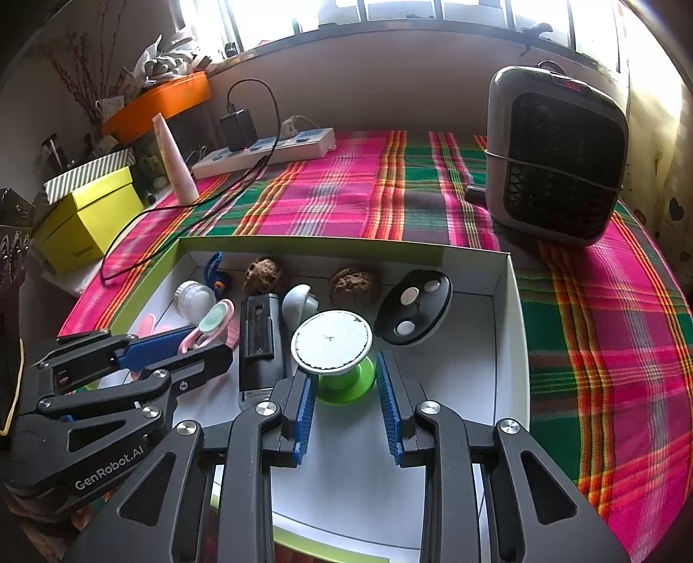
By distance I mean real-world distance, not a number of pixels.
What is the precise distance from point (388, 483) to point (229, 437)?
2.85 inches

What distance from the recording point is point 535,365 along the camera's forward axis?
11.3 centimetres

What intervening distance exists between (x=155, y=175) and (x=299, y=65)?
0.383m

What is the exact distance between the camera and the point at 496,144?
144mm

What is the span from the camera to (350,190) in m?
0.251

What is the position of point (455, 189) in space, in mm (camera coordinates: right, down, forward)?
(111, -100, 235)

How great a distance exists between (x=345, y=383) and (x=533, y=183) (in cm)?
17.8

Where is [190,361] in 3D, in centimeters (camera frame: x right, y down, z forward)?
(-7.6, 3.5, 11.2)

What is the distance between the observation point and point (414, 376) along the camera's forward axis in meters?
0.124

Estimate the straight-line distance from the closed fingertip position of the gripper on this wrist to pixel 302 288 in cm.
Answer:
4.6

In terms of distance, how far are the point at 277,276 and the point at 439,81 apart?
458mm

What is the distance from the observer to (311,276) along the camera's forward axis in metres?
0.177

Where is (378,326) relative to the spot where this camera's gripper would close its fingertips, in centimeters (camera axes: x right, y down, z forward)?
(1.7, -1.8, 0.9)

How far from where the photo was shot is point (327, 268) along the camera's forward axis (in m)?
0.168

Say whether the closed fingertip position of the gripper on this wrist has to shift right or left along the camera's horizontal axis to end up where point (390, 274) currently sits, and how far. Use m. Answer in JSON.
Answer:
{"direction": "right", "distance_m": 0.026}

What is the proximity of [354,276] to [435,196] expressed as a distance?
0.137m

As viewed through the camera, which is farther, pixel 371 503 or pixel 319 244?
pixel 319 244

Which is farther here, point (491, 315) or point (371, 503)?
point (491, 315)

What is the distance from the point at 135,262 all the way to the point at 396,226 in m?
0.300

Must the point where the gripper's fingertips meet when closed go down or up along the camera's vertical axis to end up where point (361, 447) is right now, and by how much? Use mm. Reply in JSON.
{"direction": "down", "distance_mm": 35}

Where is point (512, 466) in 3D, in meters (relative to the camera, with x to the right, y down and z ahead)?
(0.044, 0.046, 0.048)

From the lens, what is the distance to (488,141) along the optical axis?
0.156m

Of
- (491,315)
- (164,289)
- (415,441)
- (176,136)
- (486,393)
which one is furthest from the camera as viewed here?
(176,136)

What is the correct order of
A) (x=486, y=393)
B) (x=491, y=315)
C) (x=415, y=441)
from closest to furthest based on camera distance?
1. (x=415, y=441)
2. (x=486, y=393)
3. (x=491, y=315)

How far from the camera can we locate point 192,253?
0.200 metres

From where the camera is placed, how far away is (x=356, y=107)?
16.63 inches

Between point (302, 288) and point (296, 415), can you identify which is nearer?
point (296, 415)
